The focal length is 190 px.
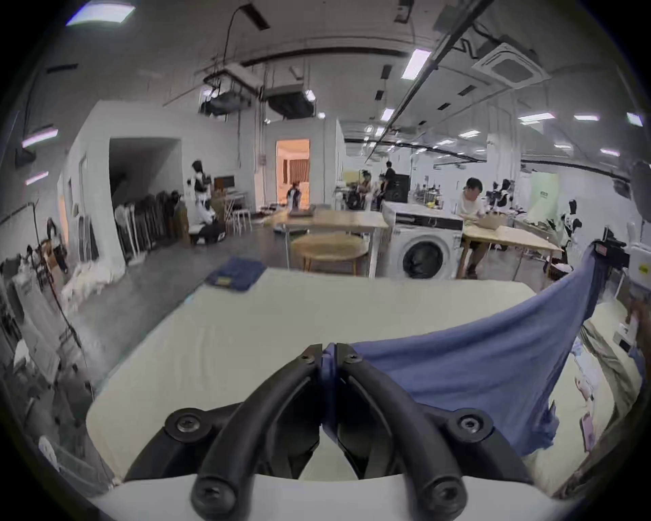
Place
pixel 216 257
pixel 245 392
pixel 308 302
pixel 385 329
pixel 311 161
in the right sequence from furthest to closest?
pixel 311 161 → pixel 216 257 → pixel 308 302 → pixel 385 329 → pixel 245 392

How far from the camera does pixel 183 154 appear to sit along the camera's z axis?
3234mm

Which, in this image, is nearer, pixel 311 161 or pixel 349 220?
pixel 349 220

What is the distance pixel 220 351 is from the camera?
0.50m

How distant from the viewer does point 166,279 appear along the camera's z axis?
201.9 centimetres

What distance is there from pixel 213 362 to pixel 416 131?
9.39 meters

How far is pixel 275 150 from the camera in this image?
547.3 cm

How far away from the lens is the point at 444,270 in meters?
1.41

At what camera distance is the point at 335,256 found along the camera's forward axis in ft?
5.27

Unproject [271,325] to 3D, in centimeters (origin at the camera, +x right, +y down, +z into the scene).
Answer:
(-19.2, 22.7, 63.8)

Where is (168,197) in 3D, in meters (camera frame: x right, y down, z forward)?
(-3.370, -1.355, 3.091)

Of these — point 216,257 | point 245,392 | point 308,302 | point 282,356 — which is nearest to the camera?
point 245,392

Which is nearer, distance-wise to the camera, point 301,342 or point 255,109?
point 301,342

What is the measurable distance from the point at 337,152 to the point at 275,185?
2372 millimetres

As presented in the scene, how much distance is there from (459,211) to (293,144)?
5605mm

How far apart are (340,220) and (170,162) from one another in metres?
4.68

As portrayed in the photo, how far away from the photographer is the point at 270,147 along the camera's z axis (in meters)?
5.42

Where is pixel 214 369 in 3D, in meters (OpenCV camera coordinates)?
(-0.320, 0.311, 0.438)

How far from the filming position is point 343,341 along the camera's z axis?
584 mm

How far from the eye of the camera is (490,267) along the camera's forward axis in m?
2.44

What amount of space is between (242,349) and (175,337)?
0.900 feet

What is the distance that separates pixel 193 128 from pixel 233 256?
3.74 meters

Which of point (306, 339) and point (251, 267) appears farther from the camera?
point (251, 267)
